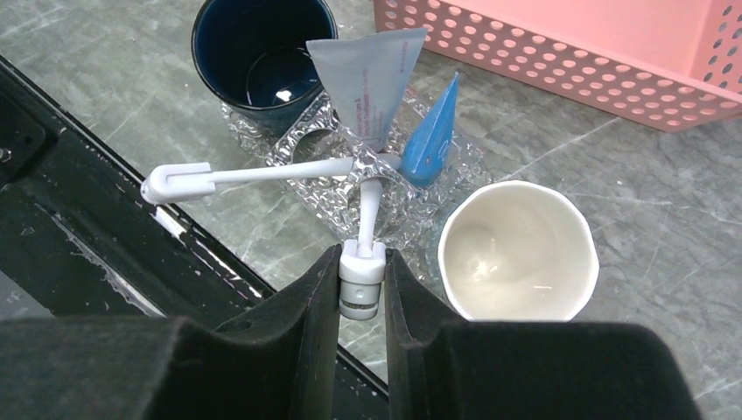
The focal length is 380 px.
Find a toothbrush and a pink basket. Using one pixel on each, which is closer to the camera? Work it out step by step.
Toothbrush: pixel (186, 181), depth ≈ 17.8 cm
Pink basket: pixel (678, 80), depth ≈ 23.8 cm
Depths: 17.8 < 23.8
Closer to the camera: toothbrush
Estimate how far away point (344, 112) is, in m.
0.211
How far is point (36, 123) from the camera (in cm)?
30.7
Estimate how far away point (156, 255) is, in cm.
30.7
